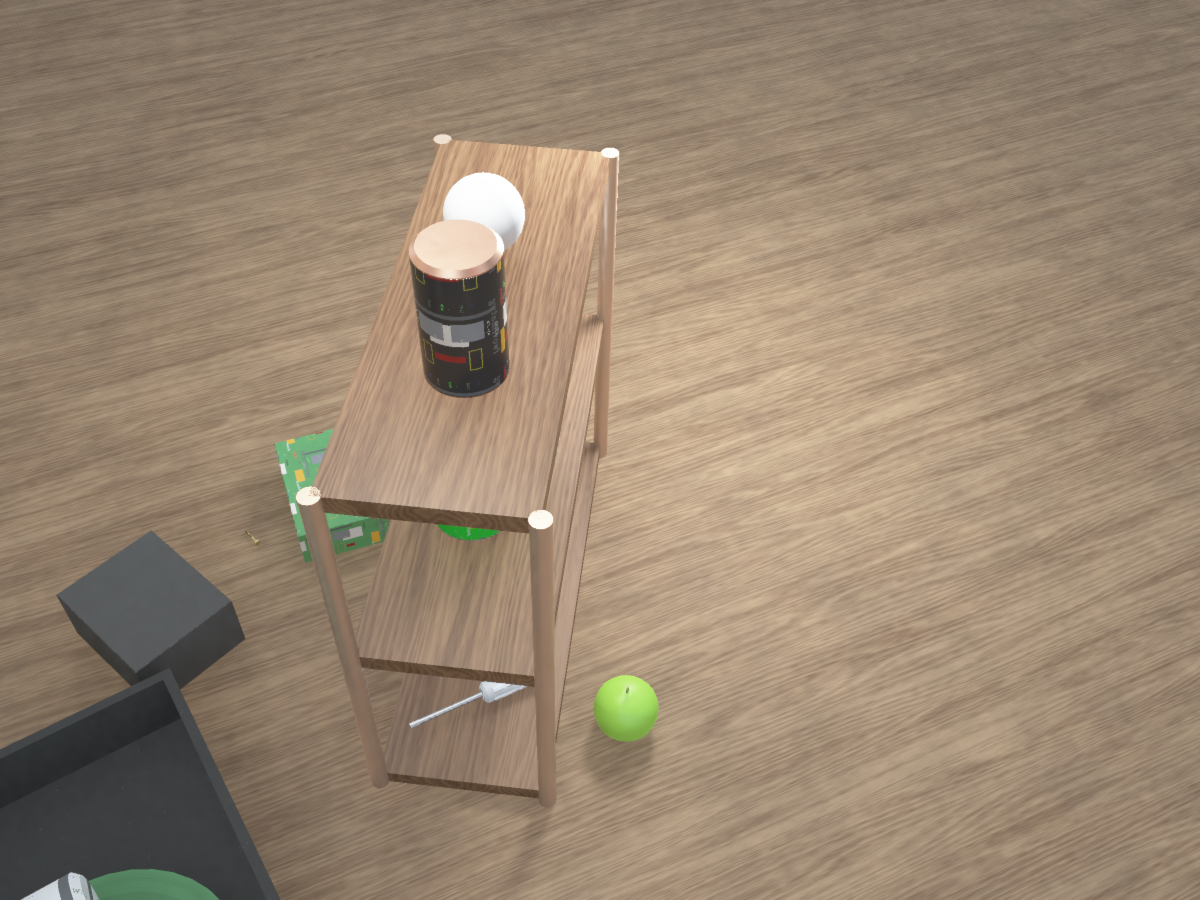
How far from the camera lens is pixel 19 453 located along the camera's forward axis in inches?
54.49

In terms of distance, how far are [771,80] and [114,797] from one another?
1.56 metres

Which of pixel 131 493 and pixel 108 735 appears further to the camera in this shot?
pixel 131 493

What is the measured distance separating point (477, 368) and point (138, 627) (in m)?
0.53

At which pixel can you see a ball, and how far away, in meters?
[487,205], 0.930 meters

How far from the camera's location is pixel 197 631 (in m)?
1.14

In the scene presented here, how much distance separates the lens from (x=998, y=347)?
1556 millimetres

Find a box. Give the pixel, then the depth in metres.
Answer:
[152,613], 1.147 metres

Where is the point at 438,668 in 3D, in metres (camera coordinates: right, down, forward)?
(-0.134, 0.181, 0.943)

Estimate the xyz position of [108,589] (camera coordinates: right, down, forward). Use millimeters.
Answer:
(-503, 143, 1166)

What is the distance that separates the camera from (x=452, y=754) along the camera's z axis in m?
1.11

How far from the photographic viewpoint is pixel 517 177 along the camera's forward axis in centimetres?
106.3

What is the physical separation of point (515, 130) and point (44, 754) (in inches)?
48.28

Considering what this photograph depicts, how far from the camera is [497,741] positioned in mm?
1119

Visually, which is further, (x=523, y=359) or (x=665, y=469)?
(x=665, y=469)

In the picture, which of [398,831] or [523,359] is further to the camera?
[398,831]

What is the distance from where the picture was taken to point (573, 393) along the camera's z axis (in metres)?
1.16

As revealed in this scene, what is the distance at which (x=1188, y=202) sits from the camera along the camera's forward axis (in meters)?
1.80

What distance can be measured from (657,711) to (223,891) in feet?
1.41
